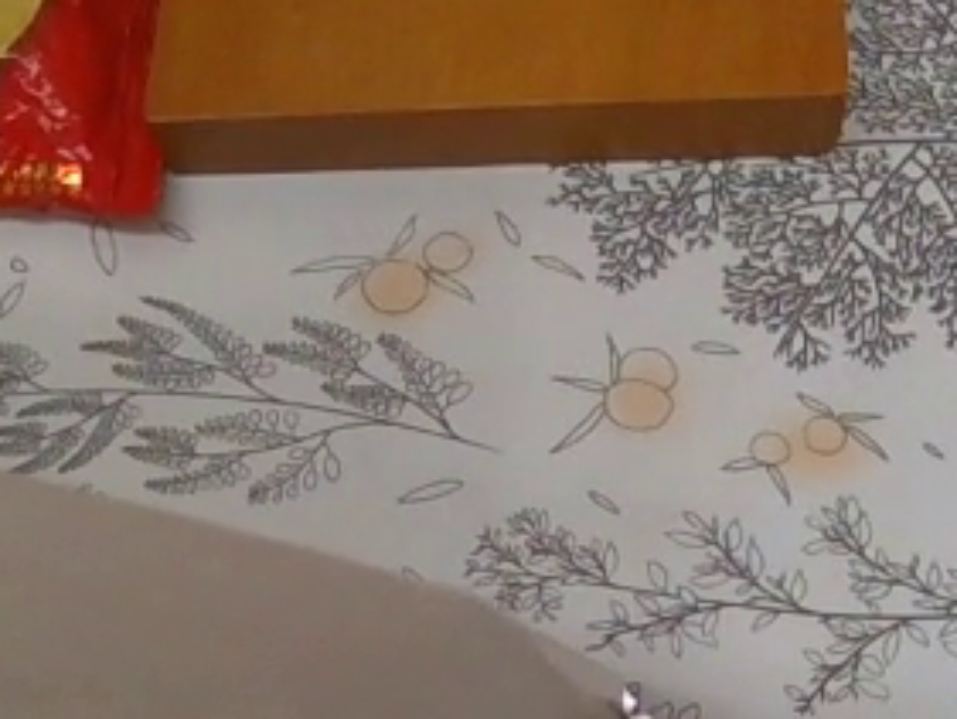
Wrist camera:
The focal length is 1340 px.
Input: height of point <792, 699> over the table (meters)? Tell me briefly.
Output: Point <792, 699> is 0.000 m above the table.
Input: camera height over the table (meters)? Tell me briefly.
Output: The lens's height over the table is 0.209 m.
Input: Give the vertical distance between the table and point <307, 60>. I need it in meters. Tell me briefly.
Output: Point <307, 60> is 0.018 m above the table.
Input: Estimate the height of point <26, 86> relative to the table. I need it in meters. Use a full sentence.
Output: Relative to the table, the height of point <26, 86> is 0.017 m.
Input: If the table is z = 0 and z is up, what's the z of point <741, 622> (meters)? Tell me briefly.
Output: Measured up from the table, point <741, 622> is at 0.000 m.
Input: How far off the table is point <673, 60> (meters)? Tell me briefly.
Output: Measured up from the table, point <673, 60> is at 0.017 m.
